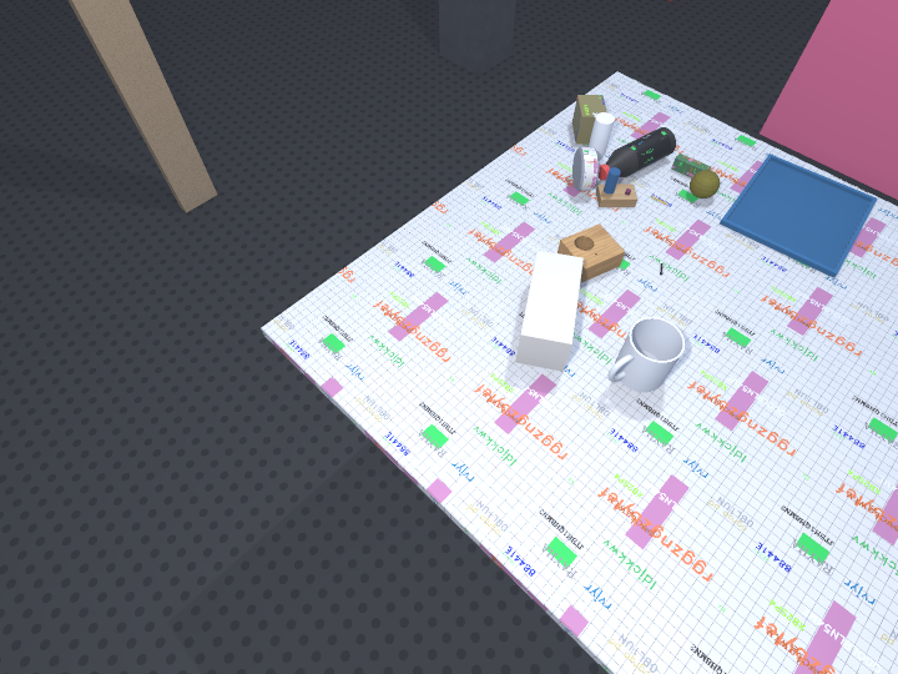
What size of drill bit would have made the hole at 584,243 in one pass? Approximately 3.7 cm
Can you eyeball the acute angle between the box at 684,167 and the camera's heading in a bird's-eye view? Approximately 52°
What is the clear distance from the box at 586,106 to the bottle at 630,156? Approximately 6.5 cm
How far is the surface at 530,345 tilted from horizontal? Approximately 90°
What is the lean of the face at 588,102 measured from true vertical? Approximately 90°
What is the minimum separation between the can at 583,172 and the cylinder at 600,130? Approximately 5.4 cm
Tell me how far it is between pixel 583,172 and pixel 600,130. Approximately 13.6 cm
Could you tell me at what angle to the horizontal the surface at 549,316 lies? Approximately 0°
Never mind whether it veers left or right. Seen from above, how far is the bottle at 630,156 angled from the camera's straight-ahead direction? Approximately 56°
